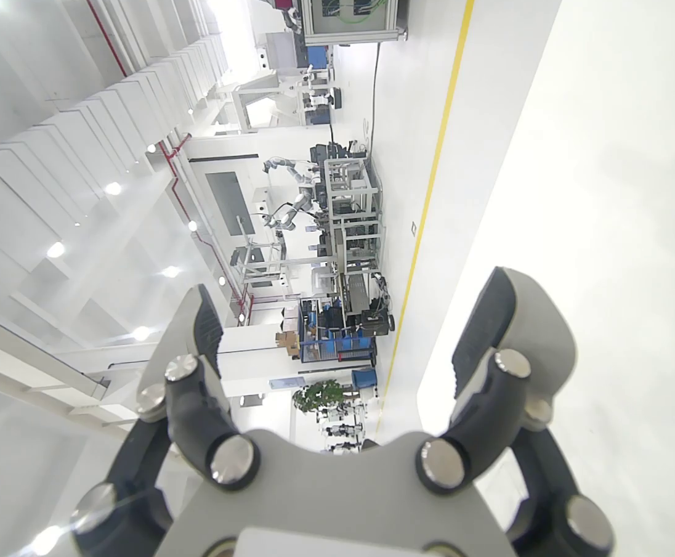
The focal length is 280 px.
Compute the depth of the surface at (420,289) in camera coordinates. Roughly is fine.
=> 2.8 meters.
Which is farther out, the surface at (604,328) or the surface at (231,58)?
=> The surface at (231,58).
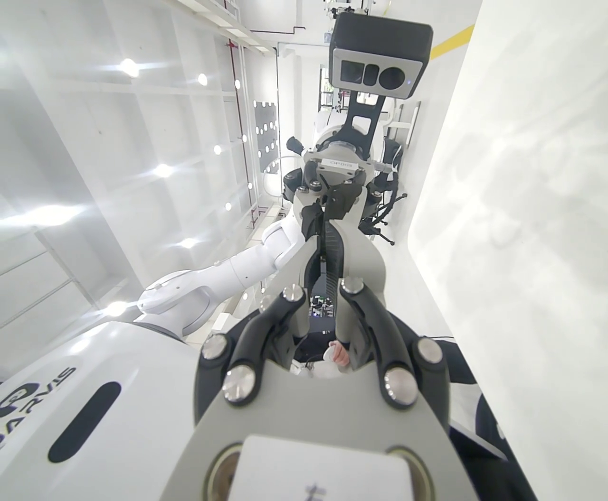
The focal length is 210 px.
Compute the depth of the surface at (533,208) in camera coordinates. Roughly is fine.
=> 0.2 meters.
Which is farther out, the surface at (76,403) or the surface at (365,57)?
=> The surface at (76,403).
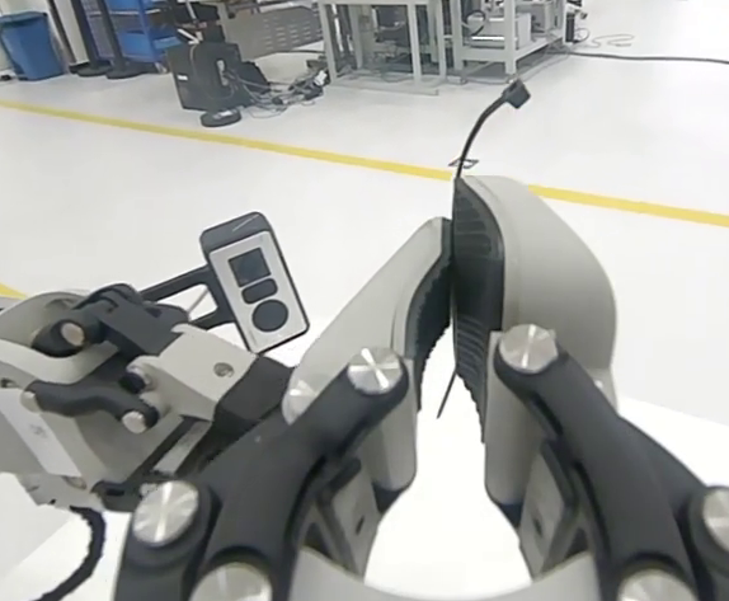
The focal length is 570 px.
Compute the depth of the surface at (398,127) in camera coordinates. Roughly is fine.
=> 3.2 meters.
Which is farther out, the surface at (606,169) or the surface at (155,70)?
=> The surface at (155,70).
